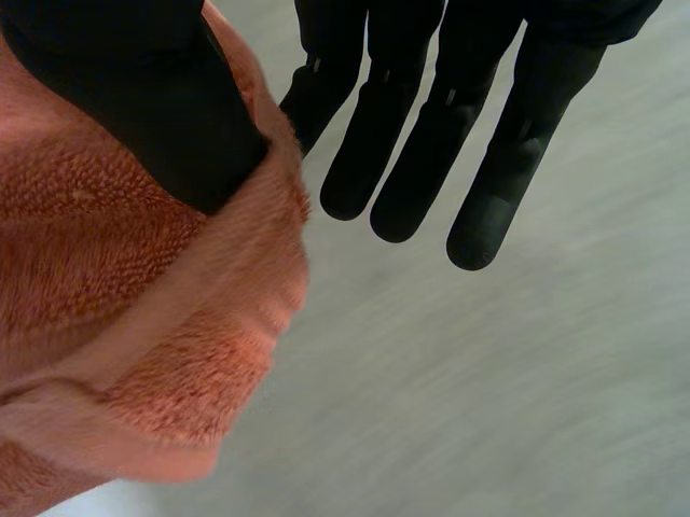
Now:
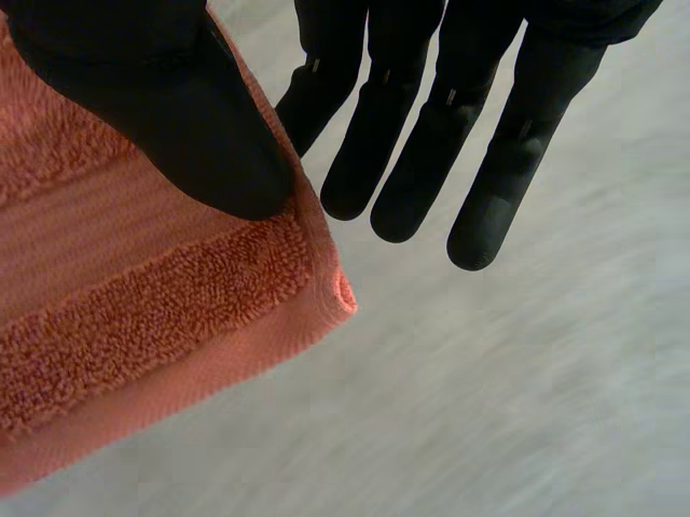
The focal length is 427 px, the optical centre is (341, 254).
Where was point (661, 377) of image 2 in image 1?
out of view
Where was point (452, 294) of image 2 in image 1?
[602, 398]
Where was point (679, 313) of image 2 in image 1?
out of view
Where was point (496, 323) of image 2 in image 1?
[659, 435]
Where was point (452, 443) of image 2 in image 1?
out of view
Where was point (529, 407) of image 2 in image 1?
out of view
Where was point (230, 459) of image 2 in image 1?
out of view
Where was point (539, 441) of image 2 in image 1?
out of view
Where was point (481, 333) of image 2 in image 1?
[641, 445]
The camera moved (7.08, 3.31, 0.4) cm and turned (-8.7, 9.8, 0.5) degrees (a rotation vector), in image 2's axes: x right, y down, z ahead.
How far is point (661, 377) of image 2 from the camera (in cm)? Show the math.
Same point in image 1: out of view, so can't triangulate
Depth by eye ≈ 59.7 cm
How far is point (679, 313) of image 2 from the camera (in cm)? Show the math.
Same point in image 1: out of view, so can't triangulate
Depth by eye ≈ 59.8 cm
